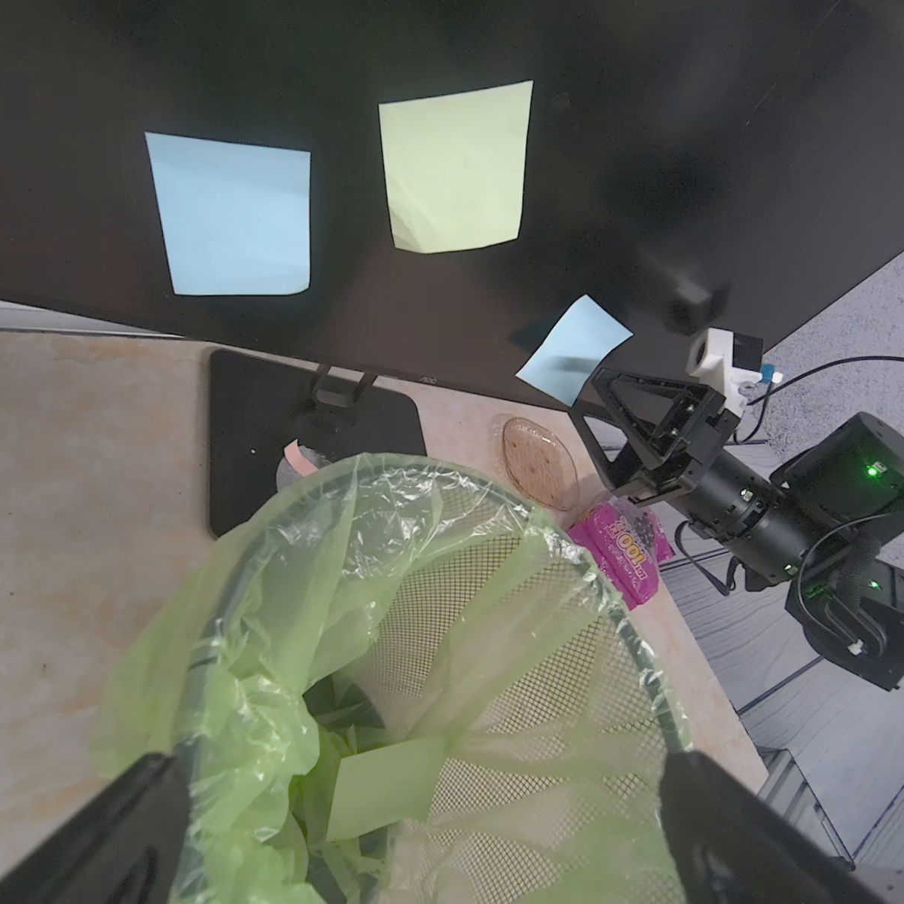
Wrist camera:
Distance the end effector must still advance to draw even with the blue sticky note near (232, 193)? Still 9.0 in.
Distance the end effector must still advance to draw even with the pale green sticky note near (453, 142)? Still 9.2 in.
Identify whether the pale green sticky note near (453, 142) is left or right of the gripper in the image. I'd say right.
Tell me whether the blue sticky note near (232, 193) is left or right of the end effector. For the blue sticky note near (232, 193), it's left.
